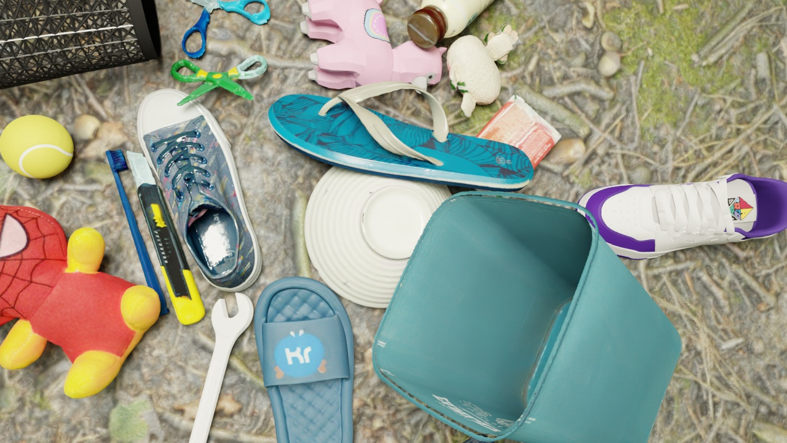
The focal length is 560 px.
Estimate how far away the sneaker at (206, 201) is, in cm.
59.3
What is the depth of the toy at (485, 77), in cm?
65.1
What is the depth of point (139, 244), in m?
0.603
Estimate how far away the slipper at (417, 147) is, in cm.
59.3
